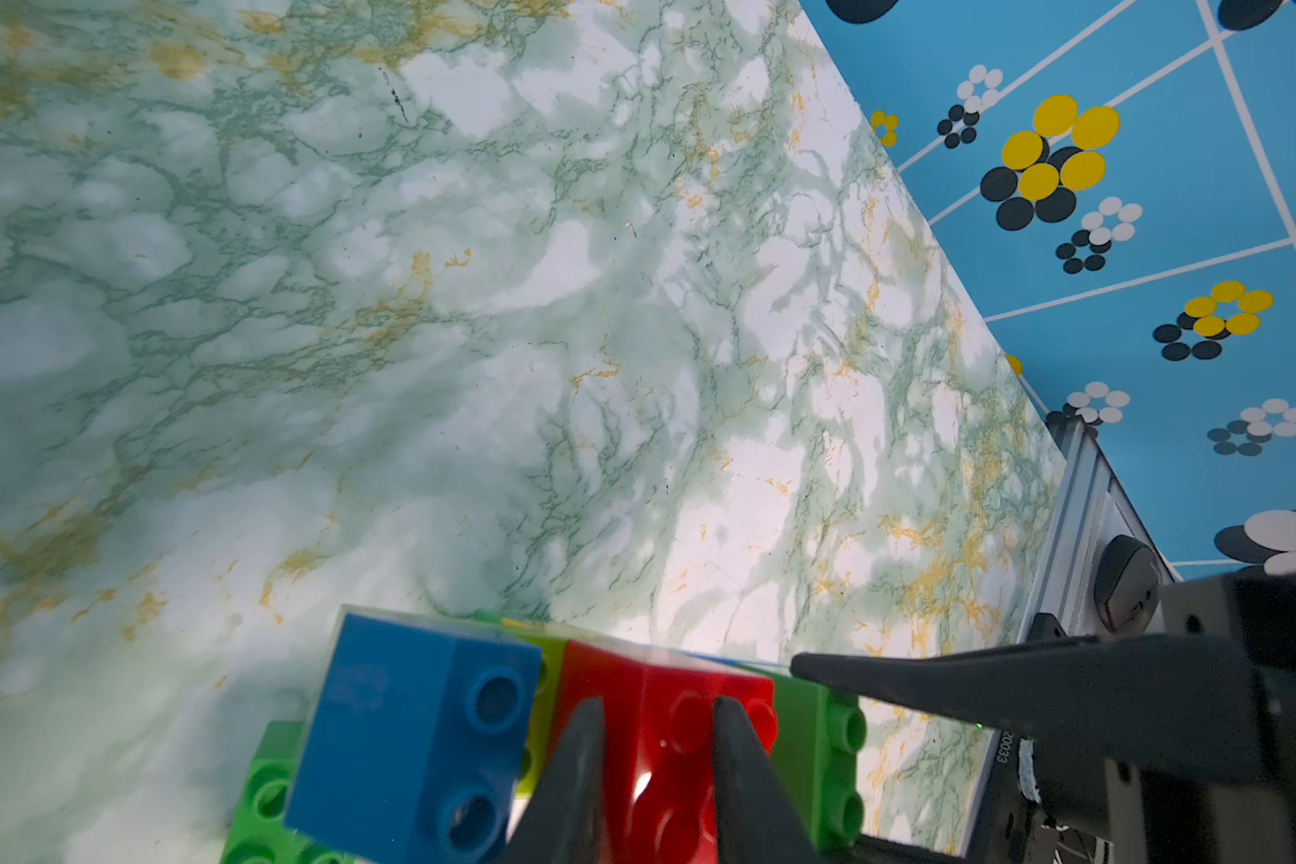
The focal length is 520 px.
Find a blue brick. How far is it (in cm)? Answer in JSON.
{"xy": [414, 747], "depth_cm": 8.1}
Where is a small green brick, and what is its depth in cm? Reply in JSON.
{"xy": [820, 719], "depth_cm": 11.9}
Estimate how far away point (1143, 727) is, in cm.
8.8
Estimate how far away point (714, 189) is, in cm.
31.2
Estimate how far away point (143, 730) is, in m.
0.151
